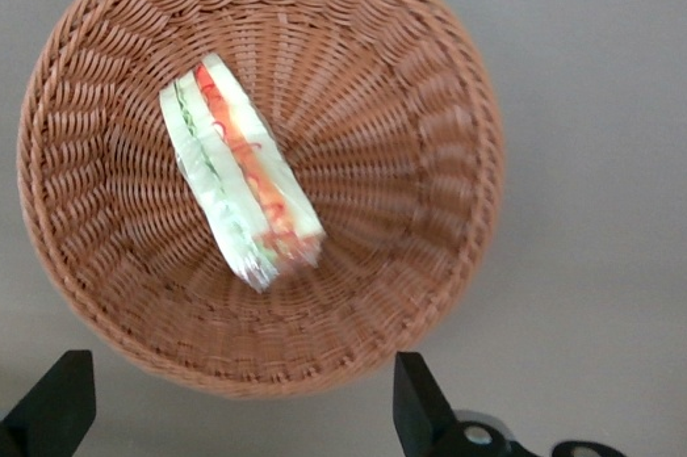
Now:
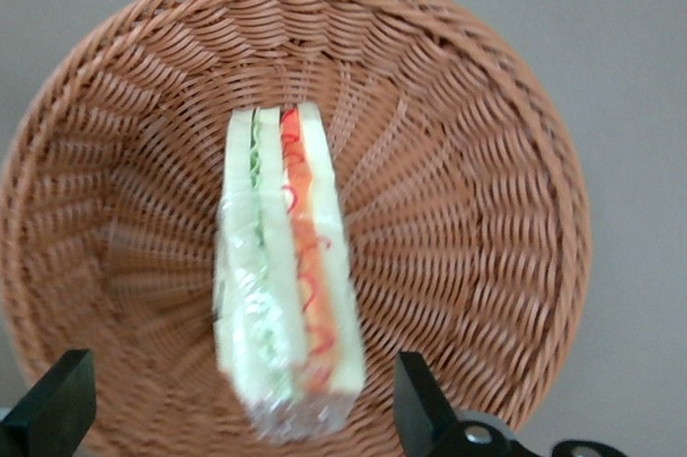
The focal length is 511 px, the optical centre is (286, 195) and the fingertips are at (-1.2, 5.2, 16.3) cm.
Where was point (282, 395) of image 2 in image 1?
[259, 257]
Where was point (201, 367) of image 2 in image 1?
[245, 292]
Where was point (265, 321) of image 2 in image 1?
[231, 216]
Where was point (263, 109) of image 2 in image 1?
[180, 78]
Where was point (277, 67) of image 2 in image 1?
[175, 41]
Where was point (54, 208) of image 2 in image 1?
[75, 228]
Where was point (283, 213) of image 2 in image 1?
[219, 142]
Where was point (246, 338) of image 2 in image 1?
[222, 232]
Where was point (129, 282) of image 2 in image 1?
[162, 257]
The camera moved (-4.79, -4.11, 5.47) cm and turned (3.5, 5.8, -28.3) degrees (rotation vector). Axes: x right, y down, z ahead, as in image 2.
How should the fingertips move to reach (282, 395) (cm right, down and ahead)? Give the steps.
Match in image 1: (259, 257)
Lens distortion: small
With the camera's turn undone = (259, 257) rotated by (-3.5, -5.8, 28.3) degrees = (174, 255)
Disparity in y = 255 - 395 = -140 px
Pixels from centre = 255 - 195 = 60 px
Depth = (focal length · move down - pixels from centre · move ahead) / disparity = (511 · (-4.11) - 60 · 5.47) / (-140) = (-2100.21 - 328.2) / (-140) = -2428.41 / (-140) = 17.3 cm
Right of the camera = (x - centre x) · depth / focal length = (282 - 286) · 17.3 / 511 = -0.1 cm
Down from the camera = (y - centre y) · depth / focal length = (395 - 195) · 17.3 / 511 = 6.8 cm
From the fingertips = (right, down, depth) - fingertips = (-0.1, 6.8, 17.3) - (-1.2, 5.2, 16.3) = (1.1, 1.6, 1.0) cm
Between the fingers? maybe
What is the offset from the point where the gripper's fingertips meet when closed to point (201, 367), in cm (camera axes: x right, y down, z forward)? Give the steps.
Match in image 1: (245, 292)
Lens distortion: small
With the camera's turn undone = (245, 292) rotated by (-3.5, -5.8, 28.3) degrees = (143, 281)
Disparity in y = 281 - 367 = -86 px
Pixels from centre = 281 - 195 = 86 px
Depth = (focal length · move down - pixels from centre · move ahead) / disparity = (511 · (-4.11) - 86 · 5.47) / (-86) = (-2100.21 - 470.42) / (-86) = -2570.63 / (-86) = 29.9 cm
Right of the camera = (x - centre x) · depth / focal length = (201 - 286) · 29.9 / 511 = -5.0 cm
Down from the camera = (y - centre y) · depth / focal length = (367 - 195) · 29.9 / 511 = 10.1 cm
From the fingertips = (right, down, depth) - fingertips = (-5.0, 10.1, 29.9) - (-1.2, 5.2, 16.3) = (-3.8, 4.9, 13.6) cm
Between the fingers? no
